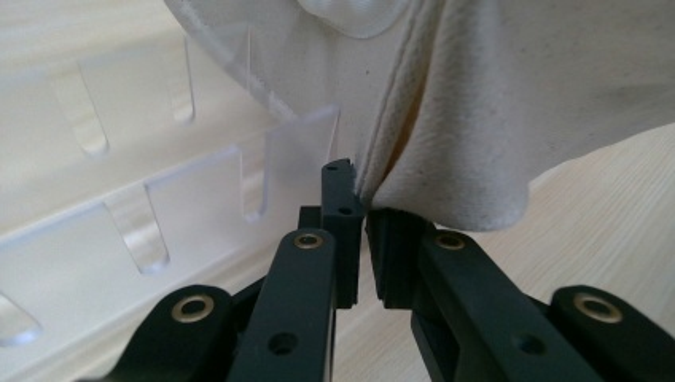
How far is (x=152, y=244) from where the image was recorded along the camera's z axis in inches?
4.31

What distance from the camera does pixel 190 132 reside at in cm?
17.6

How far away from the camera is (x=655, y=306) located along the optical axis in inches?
6.76

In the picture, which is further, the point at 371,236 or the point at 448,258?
the point at 371,236

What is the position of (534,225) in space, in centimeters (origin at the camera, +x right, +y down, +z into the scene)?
(11.0, 1.9, 19.2)

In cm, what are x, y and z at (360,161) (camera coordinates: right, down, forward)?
(0.7, -0.9, 9.9)

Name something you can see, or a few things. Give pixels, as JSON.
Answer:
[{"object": "clear rack", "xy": [120, 239]}]

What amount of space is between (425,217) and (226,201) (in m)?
0.069

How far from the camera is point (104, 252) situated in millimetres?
99

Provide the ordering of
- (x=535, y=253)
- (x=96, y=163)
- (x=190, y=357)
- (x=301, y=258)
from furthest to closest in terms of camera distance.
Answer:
(x=535, y=253)
(x=96, y=163)
(x=301, y=258)
(x=190, y=357)

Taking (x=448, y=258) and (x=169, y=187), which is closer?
(x=448, y=258)

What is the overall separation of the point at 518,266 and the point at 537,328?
0.446 ft

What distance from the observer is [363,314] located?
15.0cm

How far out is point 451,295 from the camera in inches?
2.51

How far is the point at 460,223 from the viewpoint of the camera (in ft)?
0.268

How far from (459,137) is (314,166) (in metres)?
0.074

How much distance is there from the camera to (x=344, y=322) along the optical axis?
0.146 m

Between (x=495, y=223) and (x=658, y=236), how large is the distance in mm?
192
